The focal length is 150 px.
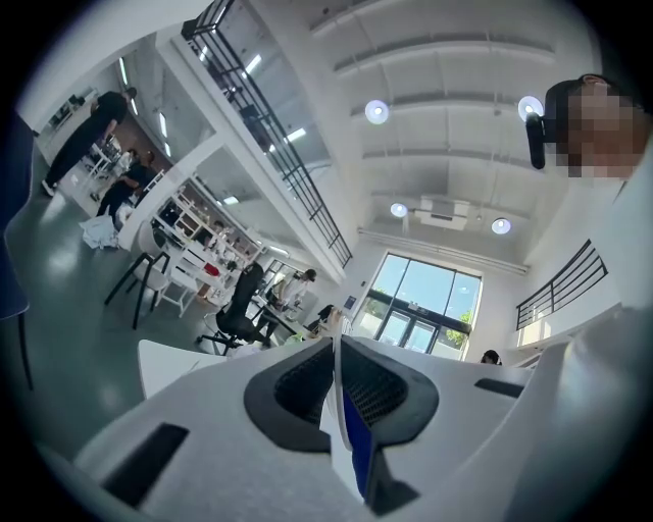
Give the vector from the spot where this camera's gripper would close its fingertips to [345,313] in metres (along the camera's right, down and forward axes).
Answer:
(0.415, 1.672, 4.745)

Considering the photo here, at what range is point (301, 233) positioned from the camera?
3.755 m

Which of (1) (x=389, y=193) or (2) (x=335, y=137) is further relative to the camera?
(1) (x=389, y=193)

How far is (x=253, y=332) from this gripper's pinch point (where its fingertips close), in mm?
1858

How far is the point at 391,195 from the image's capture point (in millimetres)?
5327

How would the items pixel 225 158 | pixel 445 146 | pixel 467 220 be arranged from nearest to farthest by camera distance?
1. pixel 225 158
2. pixel 445 146
3. pixel 467 220

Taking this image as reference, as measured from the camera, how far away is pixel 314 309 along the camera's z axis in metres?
5.323

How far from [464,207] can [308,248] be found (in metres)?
4.457

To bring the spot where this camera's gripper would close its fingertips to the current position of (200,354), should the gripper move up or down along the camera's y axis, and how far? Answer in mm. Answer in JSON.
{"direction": "down", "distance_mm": 231}

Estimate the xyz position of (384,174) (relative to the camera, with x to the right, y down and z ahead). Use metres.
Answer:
(1.816, -3.013, 4.887)

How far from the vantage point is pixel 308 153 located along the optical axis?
5057 mm

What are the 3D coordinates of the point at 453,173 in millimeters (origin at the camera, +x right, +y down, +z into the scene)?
(3565, -2559, 3512)

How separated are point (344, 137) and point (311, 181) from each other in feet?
6.482

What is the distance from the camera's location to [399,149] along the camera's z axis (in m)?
3.998

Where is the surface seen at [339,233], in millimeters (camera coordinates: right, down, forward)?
(233, -890, 5132)

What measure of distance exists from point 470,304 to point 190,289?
634.6cm

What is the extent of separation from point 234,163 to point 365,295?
5175 millimetres

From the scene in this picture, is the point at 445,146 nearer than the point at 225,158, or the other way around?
the point at 225,158

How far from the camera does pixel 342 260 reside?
5775 mm

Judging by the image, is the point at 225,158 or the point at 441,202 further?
the point at 441,202

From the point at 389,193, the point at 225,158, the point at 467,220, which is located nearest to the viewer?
the point at 225,158

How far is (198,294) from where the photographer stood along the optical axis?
2429 millimetres

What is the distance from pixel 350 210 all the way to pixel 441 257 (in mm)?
3630

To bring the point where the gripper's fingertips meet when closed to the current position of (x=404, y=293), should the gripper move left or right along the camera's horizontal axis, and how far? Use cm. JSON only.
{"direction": "right", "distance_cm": 236.1}

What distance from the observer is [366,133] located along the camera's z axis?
4.061 meters

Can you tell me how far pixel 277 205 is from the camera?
3.049 metres

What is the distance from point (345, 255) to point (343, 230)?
0.926 m
